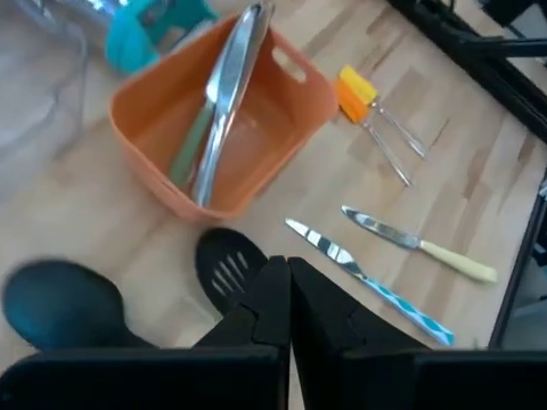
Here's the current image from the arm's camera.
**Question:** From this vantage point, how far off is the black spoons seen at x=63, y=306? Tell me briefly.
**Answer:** Estimated at 271 millimetres.

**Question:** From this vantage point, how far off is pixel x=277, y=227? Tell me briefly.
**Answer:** Estimated at 397 millimetres.

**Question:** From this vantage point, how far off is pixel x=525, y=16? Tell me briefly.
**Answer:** Estimated at 829 millimetres.

